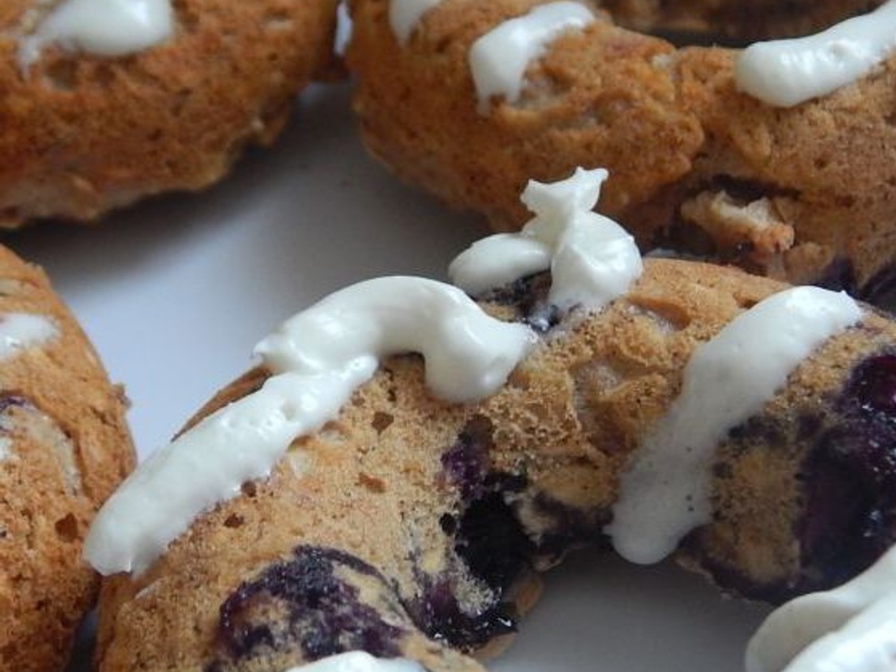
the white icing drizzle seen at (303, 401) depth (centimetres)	18.6
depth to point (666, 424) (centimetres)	19.1
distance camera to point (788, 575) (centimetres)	19.2
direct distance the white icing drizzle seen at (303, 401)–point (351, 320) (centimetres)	0.9
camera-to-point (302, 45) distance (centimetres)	23.4
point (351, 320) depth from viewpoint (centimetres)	19.2
